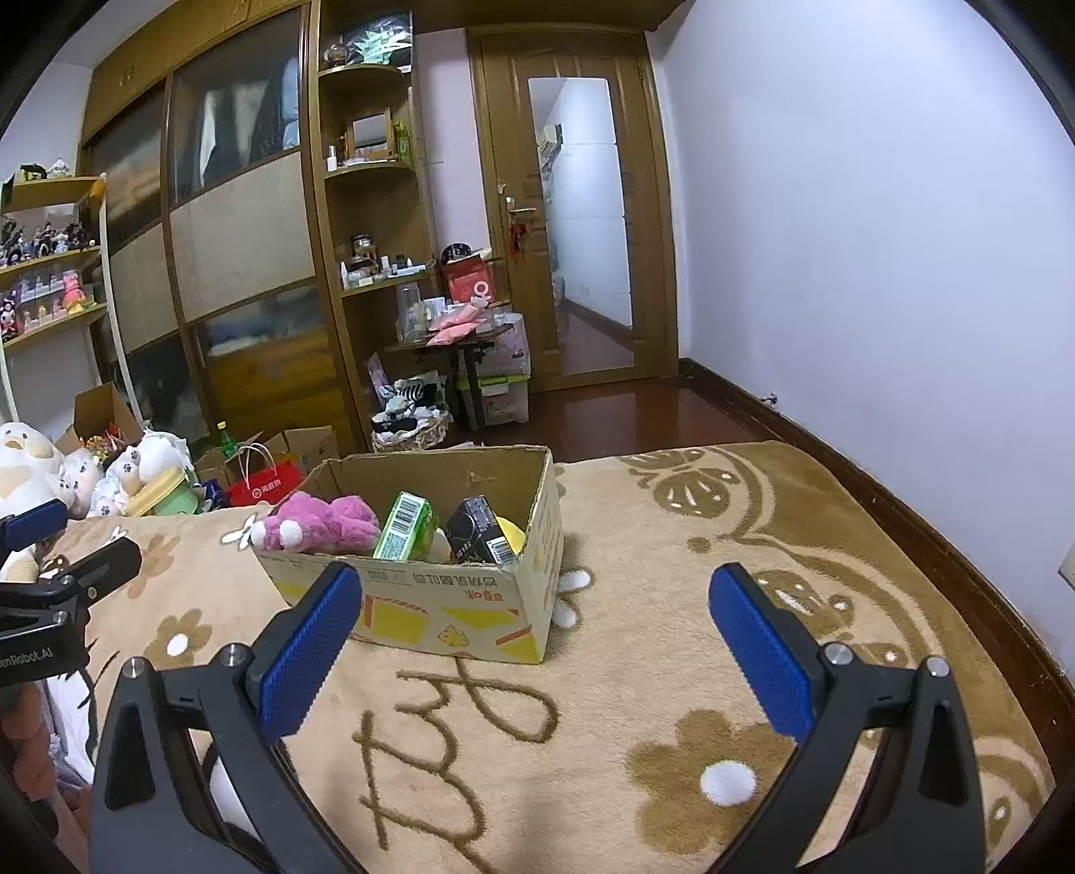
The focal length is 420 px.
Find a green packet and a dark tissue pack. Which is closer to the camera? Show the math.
Green packet: pixel (408, 532), depth ~ 29.1 cm
Dark tissue pack: pixel (476, 538), depth ~ 26.4 cm
Depths: 26.4 < 29.1
Answer: dark tissue pack
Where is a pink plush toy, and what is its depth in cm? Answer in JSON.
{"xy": [345, 526], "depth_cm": 30.2}
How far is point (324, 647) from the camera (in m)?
0.079
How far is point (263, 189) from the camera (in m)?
1.015
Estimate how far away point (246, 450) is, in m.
1.002
